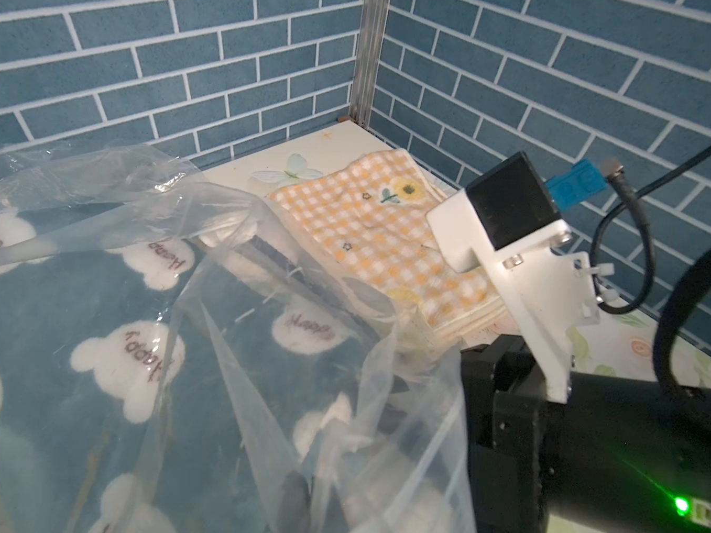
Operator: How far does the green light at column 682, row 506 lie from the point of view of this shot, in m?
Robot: 0.118 m.
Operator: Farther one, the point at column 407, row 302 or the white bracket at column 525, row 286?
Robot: The point at column 407, row 302.
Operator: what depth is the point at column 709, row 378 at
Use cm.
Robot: 44.7 cm.
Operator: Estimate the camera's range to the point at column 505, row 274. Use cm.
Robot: 14.1 cm.
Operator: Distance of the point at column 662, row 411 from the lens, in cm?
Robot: 13.5 cm.
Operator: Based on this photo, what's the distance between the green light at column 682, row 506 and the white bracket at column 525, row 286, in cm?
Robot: 7.5 cm.
